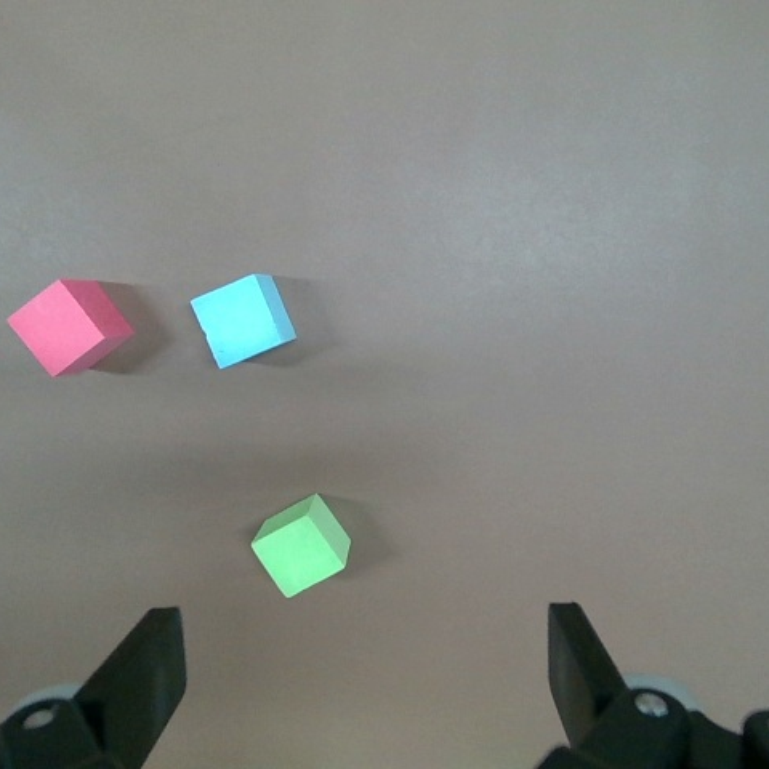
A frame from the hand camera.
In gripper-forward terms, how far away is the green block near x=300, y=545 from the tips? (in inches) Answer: 14.1 in
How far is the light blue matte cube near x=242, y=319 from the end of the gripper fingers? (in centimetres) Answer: 37.9 cm
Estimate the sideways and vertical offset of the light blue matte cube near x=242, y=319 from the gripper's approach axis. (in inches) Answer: 4.8 in to the left, 2.9 in up
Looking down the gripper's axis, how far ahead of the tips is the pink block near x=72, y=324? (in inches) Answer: 14.0 in
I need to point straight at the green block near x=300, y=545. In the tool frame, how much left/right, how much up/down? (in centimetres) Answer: 7.9 cm to the left, 11.9 cm down
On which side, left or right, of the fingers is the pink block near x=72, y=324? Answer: left
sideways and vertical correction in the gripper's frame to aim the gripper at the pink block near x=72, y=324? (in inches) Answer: 10.3 in to the left, 2.8 in up
